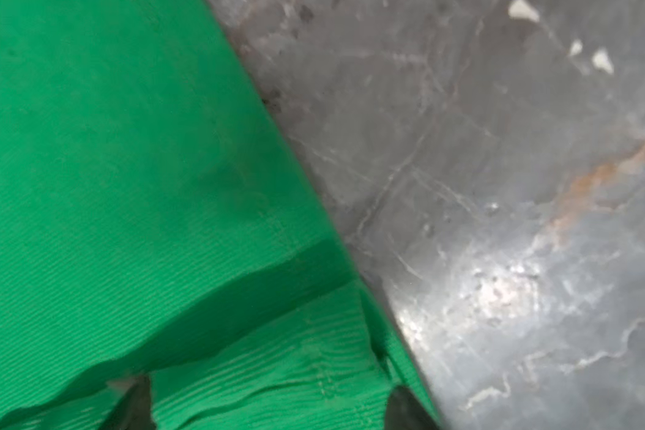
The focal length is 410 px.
1. Going 39 mm along the direction the fingers point: short of the green cloth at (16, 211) still? Yes or no?
yes
2. To get my fingers lined up with the green cloth, which way and how far do I move sideways? Roughly is fine.
left by 88 mm
3. Give the up/down error between the gripper's forward axis and the green cloth, measured in the wrist camera view. Roughly is fine.
up by 10 mm
